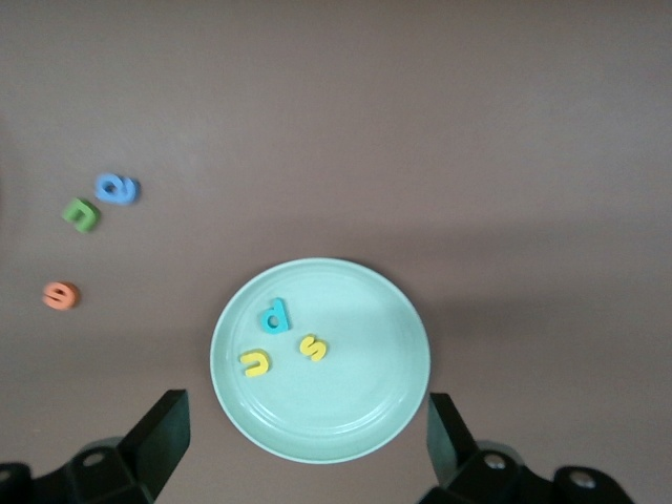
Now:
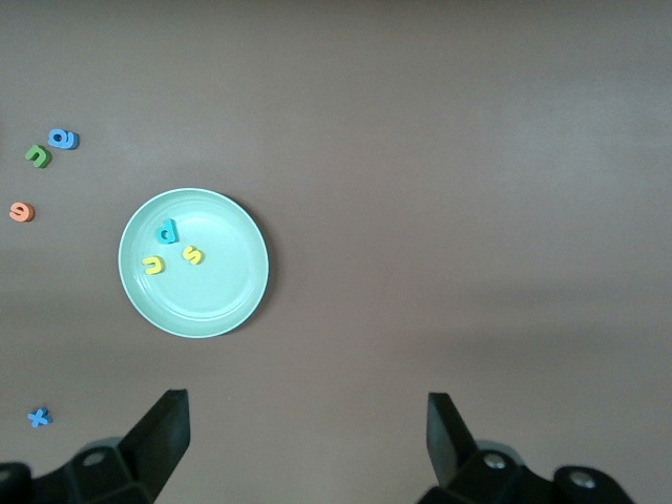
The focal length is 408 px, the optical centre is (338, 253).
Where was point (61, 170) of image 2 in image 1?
[116, 234]
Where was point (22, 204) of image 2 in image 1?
[62, 285]
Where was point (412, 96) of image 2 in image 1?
[628, 109]
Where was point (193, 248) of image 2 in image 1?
[314, 338]
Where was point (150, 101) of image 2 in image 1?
[245, 129]
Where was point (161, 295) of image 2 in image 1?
[268, 404]
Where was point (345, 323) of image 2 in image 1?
[525, 427]
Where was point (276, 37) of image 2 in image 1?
[432, 28]
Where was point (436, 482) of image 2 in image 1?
on the gripper
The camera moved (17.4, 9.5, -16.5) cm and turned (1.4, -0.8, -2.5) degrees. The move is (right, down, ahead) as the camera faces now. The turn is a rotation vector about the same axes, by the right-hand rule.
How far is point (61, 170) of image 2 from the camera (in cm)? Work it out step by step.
Match in image 1: (116, 234)
Lens distortion: small
With the camera's turn undone = (116, 234) rotated by (-1.4, 0.8, 2.5) degrees = (124, 235)
Shift in y = 235 - 170 = 65 px
Pixels from centre = 235 - 253 = -18 px
Depth = (focal length * move down - pixels from centre * move ahead) / shift = (408 * 9.5 - (-18) * (-16.5)) / 65 = (3876 - 297) / 65 = 3579 / 65 = 55.1 cm
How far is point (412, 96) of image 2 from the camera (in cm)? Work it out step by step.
Match in image 1: (628, 109)
Lens distortion: small
With the camera's turn undone = (628, 109) rotated by (-1.4, 0.8, 2.5) degrees = (640, 132)
Shift in x = 640 - 412 = 228 px
Pixels from centre = 640 - 338 = 302 px
Depth = (focal length * move right - pixels from centre * move ahead) / shift = (408 * 17.4 - 302 * (-16.5)) / 228 = (7099.2 - (-4983)) / 228 = 12082.2 / 228 = 53.0 cm
